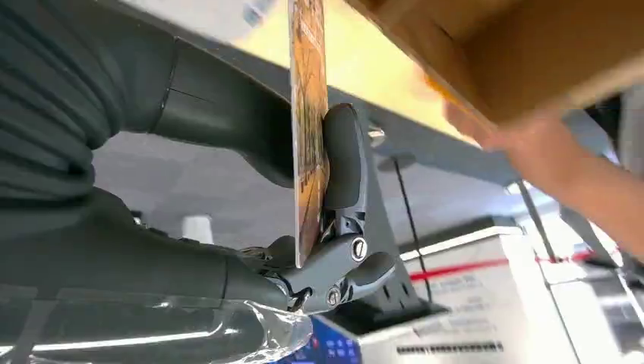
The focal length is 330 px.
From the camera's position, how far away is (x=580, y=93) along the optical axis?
0.138 meters

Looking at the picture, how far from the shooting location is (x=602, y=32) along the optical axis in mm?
133

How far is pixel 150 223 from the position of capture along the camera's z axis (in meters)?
2.750

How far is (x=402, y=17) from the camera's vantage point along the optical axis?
0.149m

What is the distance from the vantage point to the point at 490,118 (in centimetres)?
16.5

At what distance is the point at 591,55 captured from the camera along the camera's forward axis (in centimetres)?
13.5

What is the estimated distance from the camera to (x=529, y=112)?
0.152 meters
